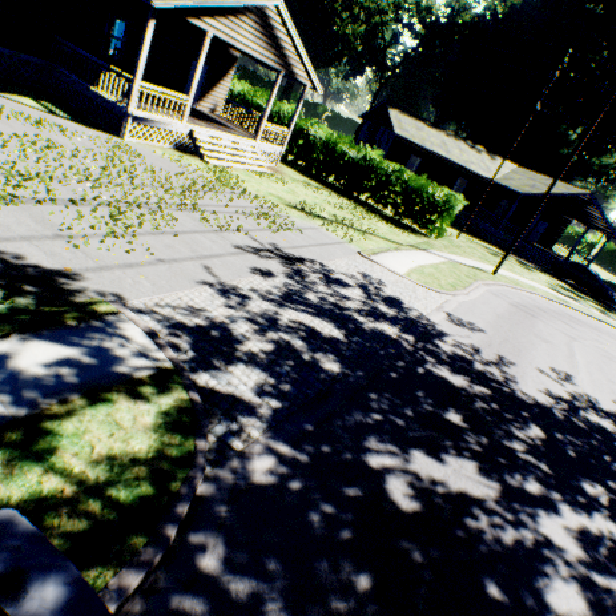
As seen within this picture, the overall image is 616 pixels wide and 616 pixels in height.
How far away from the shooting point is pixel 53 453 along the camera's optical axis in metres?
4.10

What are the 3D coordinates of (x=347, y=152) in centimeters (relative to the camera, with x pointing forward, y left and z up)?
(2534, -243, 937)

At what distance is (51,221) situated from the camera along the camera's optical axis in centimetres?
806

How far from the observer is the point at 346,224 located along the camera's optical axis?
18.4 metres

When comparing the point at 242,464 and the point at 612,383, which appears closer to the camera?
the point at 242,464

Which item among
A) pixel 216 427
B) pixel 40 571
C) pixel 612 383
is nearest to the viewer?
pixel 40 571

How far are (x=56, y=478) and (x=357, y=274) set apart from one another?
33.1 ft

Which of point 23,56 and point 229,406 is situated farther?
point 23,56

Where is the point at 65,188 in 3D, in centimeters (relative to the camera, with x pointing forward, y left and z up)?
(963, 548, 272)

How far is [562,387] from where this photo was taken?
11891mm

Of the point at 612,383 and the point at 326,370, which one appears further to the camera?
the point at 612,383

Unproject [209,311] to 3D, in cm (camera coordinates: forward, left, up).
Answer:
(756, 174, -6)

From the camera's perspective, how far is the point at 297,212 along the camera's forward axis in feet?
54.9

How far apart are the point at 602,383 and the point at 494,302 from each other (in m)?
4.86

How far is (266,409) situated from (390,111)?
36614 mm

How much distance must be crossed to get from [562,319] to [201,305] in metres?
18.6

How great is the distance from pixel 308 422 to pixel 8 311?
425 cm

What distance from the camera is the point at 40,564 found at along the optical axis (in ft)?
7.77

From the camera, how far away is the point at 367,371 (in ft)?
26.5

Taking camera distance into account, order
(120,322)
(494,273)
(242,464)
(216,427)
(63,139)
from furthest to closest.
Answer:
1. (494,273)
2. (63,139)
3. (120,322)
4. (216,427)
5. (242,464)

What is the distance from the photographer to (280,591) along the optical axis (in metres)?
3.96

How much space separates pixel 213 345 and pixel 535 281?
25372 mm

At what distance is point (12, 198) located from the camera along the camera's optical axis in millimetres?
8047
